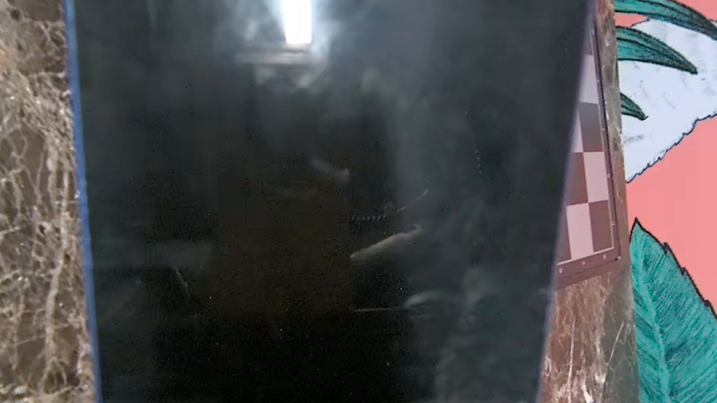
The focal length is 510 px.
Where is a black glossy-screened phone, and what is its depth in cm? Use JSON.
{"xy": [332, 11], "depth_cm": 6.7}
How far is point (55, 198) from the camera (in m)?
0.16
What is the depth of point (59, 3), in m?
0.17
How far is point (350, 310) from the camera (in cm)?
7.8
